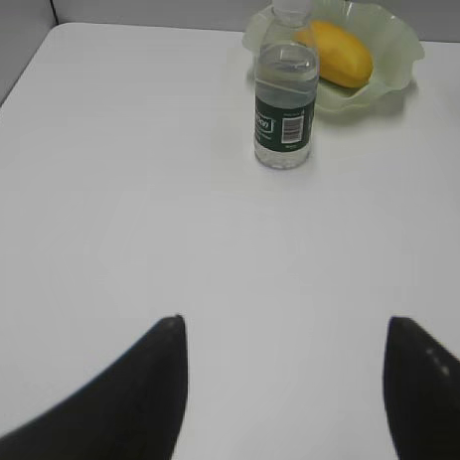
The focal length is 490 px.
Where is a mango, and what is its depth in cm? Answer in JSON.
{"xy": [344, 55], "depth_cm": 56.9}
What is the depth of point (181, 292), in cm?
40.1
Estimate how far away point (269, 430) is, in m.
0.334
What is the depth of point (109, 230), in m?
0.439
